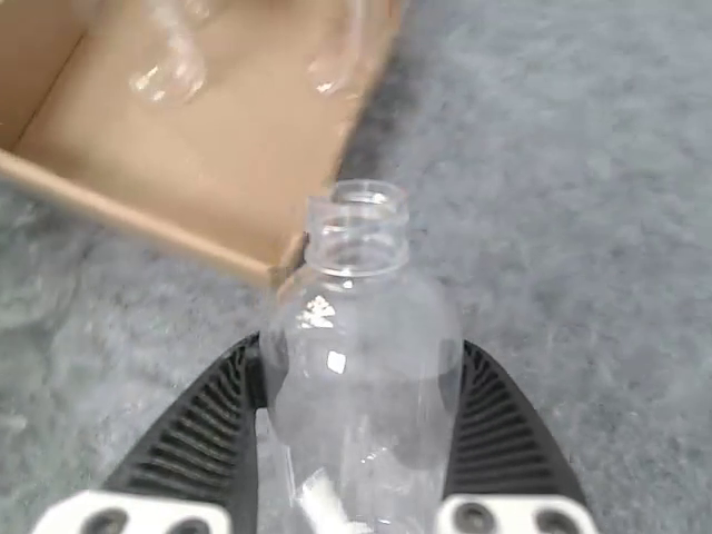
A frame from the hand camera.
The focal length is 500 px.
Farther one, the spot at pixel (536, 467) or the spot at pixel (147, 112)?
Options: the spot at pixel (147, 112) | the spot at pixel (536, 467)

the spot at pixel (147, 112)

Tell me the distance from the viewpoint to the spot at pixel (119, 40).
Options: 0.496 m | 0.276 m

0.276 m

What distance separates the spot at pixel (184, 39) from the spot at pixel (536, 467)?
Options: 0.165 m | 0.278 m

0.278 m

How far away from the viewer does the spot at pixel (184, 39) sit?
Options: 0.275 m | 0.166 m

0.275 m

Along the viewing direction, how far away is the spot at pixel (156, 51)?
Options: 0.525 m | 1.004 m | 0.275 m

0.275 m

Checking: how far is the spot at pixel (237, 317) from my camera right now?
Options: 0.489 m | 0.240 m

0.240 m

